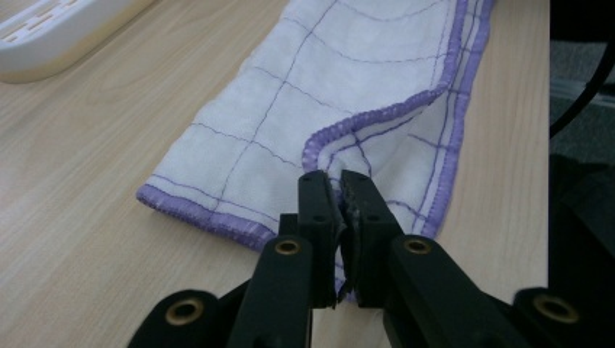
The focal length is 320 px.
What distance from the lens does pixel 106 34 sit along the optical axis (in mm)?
235

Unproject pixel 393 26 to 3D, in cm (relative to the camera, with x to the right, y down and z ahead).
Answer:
(5.9, -10.1, 21.5)

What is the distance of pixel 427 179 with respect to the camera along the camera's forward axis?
146 mm

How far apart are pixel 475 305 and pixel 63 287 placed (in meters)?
0.154

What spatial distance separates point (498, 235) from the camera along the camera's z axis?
0.442 feet

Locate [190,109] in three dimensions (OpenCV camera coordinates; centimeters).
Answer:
(-7.0, -3.9, 18.8)

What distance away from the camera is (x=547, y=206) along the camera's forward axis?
0.142 m

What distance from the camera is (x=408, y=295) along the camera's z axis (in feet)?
0.202

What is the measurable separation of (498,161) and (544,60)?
9.8 cm

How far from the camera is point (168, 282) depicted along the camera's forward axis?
0.130 m

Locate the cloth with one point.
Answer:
(327, 80)

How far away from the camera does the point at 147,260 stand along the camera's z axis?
0.444 feet

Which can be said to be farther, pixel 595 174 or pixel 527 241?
pixel 595 174

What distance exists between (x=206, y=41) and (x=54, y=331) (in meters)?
0.193

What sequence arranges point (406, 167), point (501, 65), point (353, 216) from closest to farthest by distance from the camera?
1. point (353, 216)
2. point (406, 167)
3. point (501, 65)

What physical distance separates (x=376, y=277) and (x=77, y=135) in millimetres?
188

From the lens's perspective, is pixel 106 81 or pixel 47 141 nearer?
pixel 47 141

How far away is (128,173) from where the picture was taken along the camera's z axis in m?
0.163
